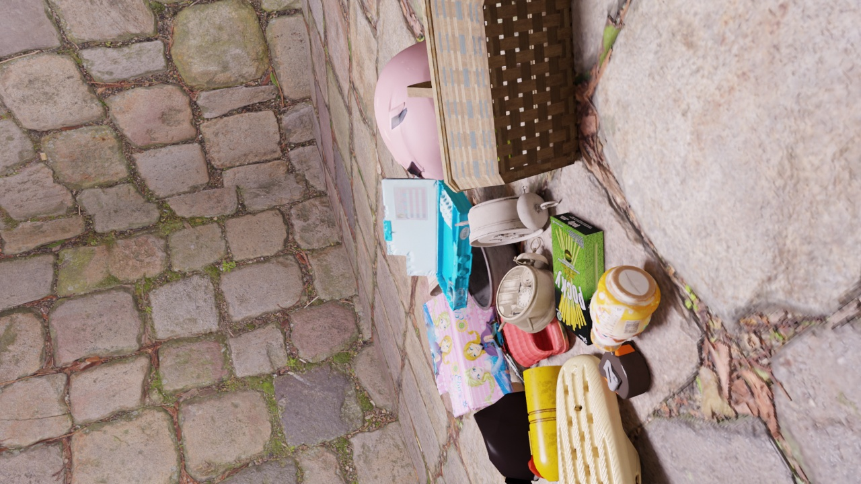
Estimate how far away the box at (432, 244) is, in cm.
102.3
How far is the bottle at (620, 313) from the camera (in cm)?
65.9
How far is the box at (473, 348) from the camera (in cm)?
108.9
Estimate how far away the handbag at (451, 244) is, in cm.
116.4
